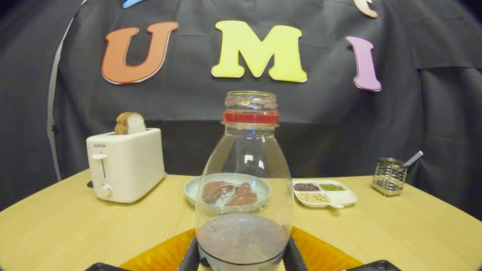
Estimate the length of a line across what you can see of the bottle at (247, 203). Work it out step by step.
Actual span ≈ 5.7 cm
Endpoints: (195, 203), (293, 203)
Span in the image = 293 - 195 = 98 px
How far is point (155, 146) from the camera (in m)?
0.52
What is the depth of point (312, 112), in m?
0.67
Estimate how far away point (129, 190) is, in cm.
37.4
